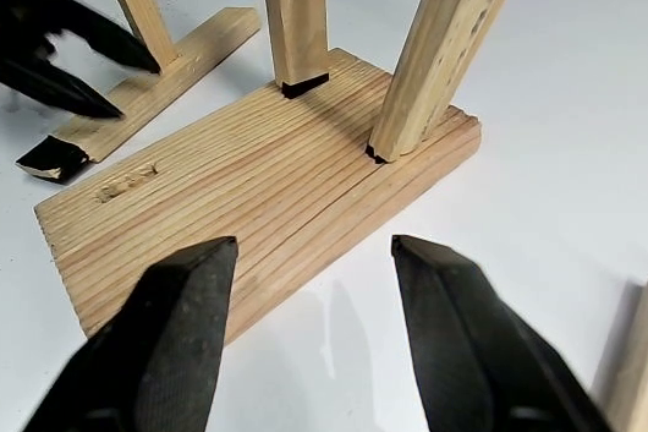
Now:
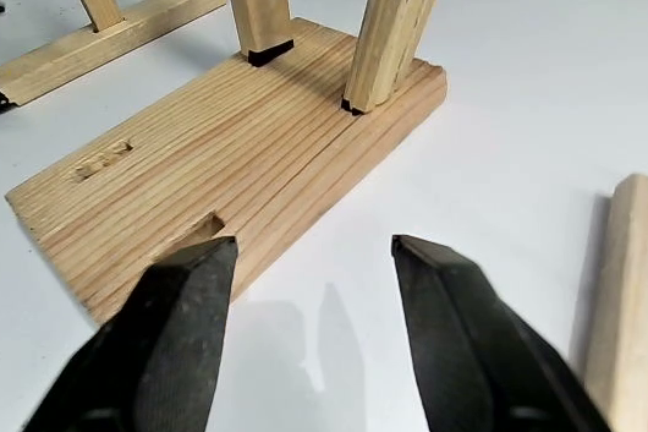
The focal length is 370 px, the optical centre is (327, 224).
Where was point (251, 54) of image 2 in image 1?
[284, 86]
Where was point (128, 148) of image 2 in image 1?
[154, 172]
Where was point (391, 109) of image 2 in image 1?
[417, 160]
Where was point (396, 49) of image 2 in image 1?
[426, 105]
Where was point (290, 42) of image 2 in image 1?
[325, 75]
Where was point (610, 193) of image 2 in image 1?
[644, 283]
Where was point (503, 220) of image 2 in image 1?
[519, 296]
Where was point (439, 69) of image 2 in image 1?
[474, 120]
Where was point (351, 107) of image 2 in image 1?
[375, 154]
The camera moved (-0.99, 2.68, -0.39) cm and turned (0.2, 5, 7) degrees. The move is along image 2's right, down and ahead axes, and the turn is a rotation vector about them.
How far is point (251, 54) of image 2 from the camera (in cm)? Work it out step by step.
Match in image 1: (284, 86)
Lens distortion: small
Corrected for the turn = (284, 86) rotated by (-0.2, -5, -7) degrees = (234, 94)
Shift in y = 94 - 54 = 40 px
Pixels from centre = 94 - 224 = -130 px
Depth = (focal length * move down - pixels from centre * move ahead) / shift = (370 * 2.68 - (-130) * (-0.39)) / 40 = (991.6 - 50.7) / 40 = 940.9 / 40 = 23.5 cm
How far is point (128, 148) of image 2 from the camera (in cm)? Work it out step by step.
Match in image 1: (154, 172)
Lens distortion: small
Corrected for the turn = (154, 172) rotated by (-0.2, -5, -7) degrees = (108, 195)
Shift in y = 195 - 148 = 47 px
Pixels from centre = 195 - 224 = -29 px
Depth = (focal length * move down - pixels from centre * move ahead) / shift = (370 * 2.68 - (-29) * (-0.39)) / 47 = (991.6 - 11.31) / 47 = 980.29 / 47 = 20.9 cm
